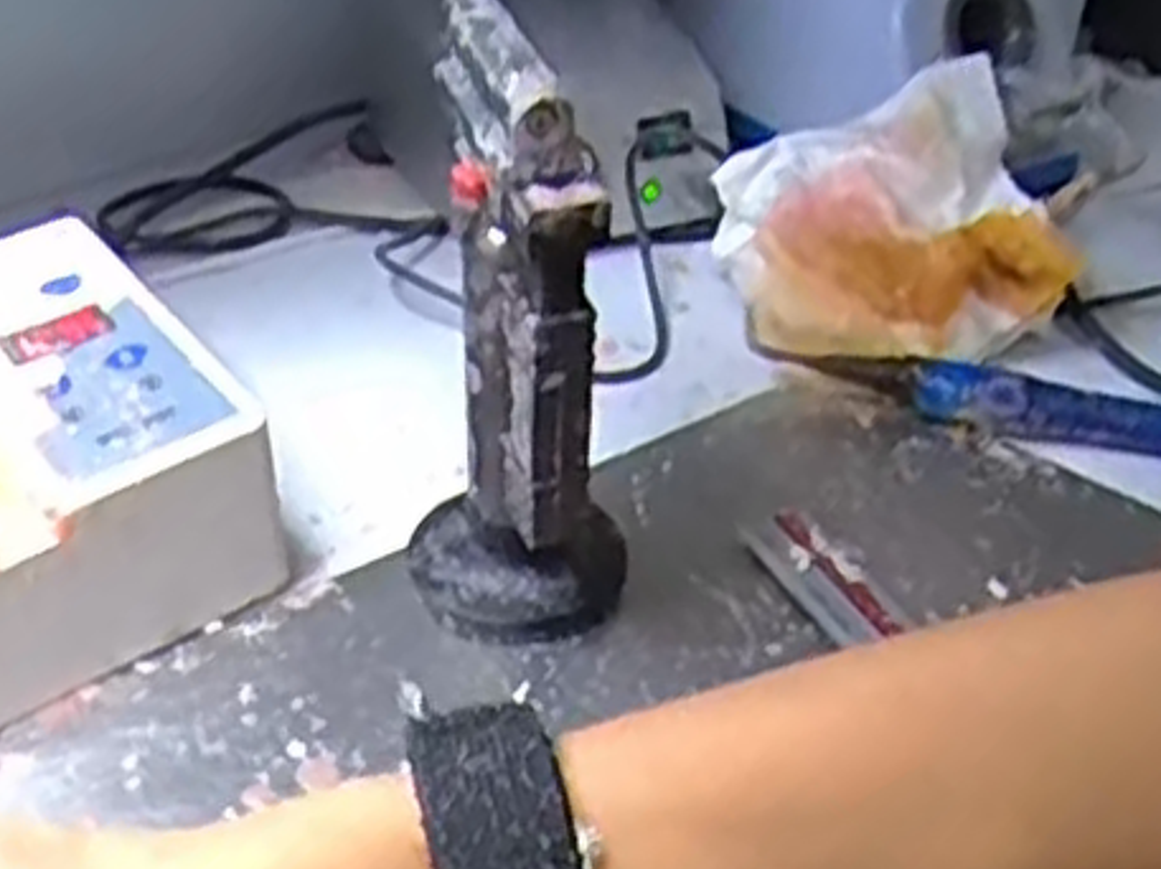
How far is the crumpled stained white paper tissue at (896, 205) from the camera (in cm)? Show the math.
Edge pixels: (753, 331), (1039, 202)
Physical span ≈ 10.5 cm
Span in the image = √((1039 − 753)² + (331 − 202)²) = 314 px
Focal length ≈ 1530 px
Distance from the camera = focal length × physical span ÷ span in the image = 1530 × 10.5 ÷ 314 = 51.2 cm
